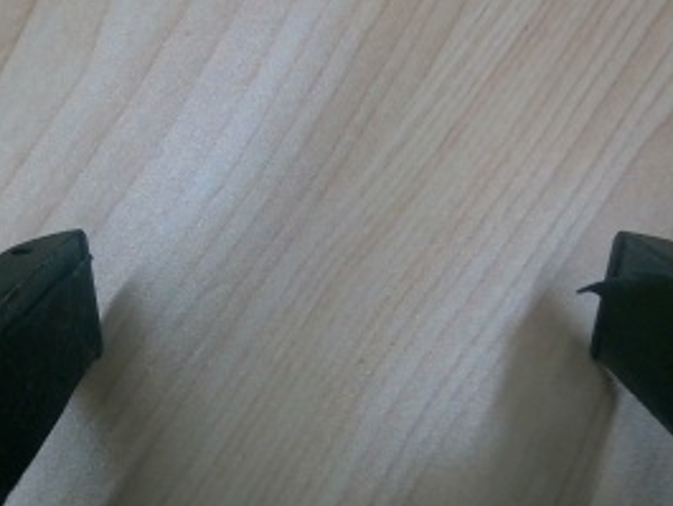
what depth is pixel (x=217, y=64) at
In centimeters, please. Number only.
11.5

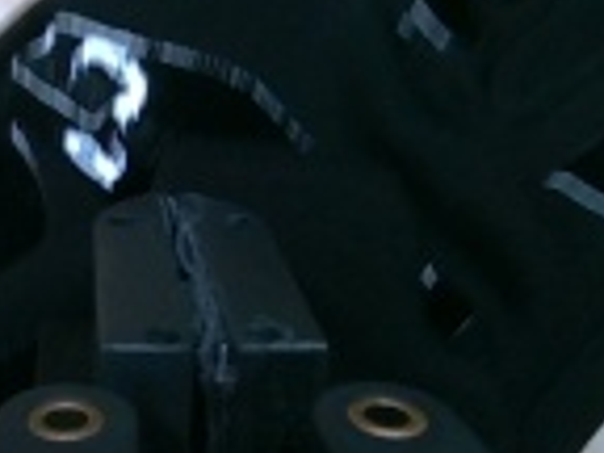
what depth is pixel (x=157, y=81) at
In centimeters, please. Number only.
12.7

